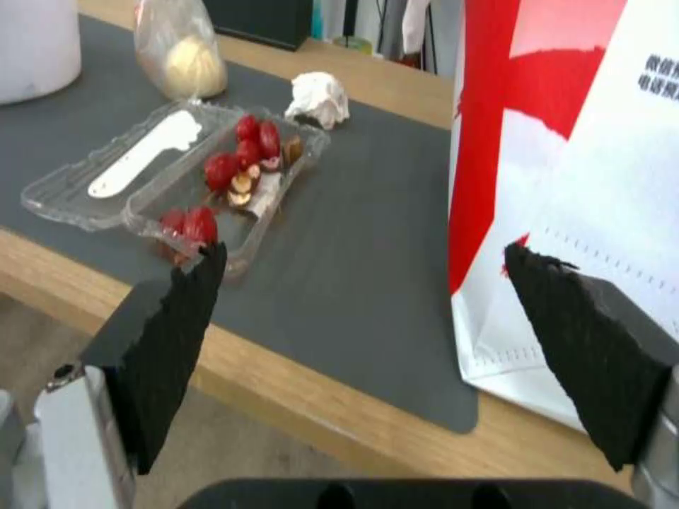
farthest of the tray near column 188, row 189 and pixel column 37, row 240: tray near column 188, row 189
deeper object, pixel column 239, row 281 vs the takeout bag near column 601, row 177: pixel column 239, row 281
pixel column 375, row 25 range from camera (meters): 1.784
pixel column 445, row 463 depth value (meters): 0.201
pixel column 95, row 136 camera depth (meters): 0.361
